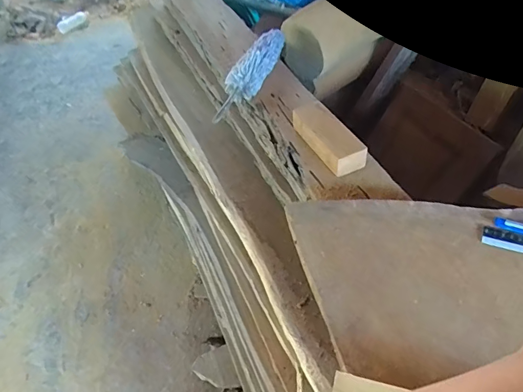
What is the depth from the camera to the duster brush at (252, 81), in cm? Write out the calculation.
Edges: (277, 29), (215, 123)
Real size parallel to the image plane ≈ 24.2 cm
Size in the image = sqrt((277 - 215)^2 + (123 - 29)^2) = 113 px
Focal length ≈ 410 px
Depth = focal length * real size / size in the image = 410 * 24.2 / 113 = 87.8 cm
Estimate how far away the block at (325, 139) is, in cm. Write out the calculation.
Edges: (297, 107), (359, 169)
Real size parallel to the image plane ≈ 15.3 cm
Size in the image = sqrt((359 - 297)^2 + (169 - 107)^2) = 88 px
Depth = focal length * real size / size in the image = 410 * 15.3 / 88 = 71.3 cm
